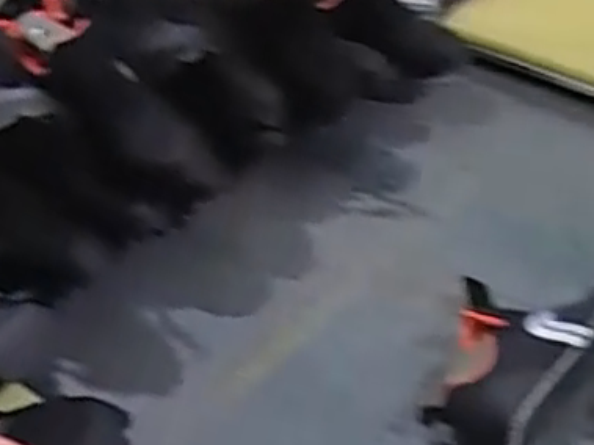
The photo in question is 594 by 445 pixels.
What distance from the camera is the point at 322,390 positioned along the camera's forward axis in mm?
883

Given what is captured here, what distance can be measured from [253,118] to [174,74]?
10.4 centimetres

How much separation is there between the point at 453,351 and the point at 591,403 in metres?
0.12

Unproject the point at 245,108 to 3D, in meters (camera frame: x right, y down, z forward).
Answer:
(-0.055, -0.121, 1.033)

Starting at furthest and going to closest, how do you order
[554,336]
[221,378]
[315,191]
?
[315,191]
[221,378]
[554,336]

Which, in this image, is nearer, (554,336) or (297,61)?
(554,336)

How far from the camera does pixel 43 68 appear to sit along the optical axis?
967mm

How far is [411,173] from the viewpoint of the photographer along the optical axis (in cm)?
112.9

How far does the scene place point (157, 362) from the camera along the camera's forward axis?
35.52 inches

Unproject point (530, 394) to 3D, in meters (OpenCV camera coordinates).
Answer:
(0.183, 0.134, 0.774)

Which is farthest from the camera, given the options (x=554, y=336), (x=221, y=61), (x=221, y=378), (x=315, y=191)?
(x=315, y=191)

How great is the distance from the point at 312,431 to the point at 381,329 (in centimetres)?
12.3

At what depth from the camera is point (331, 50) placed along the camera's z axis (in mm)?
1135

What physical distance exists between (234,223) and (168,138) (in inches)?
5.21

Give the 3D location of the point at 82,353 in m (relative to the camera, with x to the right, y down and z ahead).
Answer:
(-0.196, 0.119, 0.905)

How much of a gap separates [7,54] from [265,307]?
0.37 meters

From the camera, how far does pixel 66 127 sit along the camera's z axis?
0.96 m

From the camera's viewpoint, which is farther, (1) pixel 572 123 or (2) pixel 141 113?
(1) pixel 572 123

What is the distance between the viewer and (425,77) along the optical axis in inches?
47.48

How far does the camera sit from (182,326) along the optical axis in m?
0.95

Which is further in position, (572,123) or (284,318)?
(572,123)

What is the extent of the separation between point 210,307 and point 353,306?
139 mm

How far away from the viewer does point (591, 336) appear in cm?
80.1
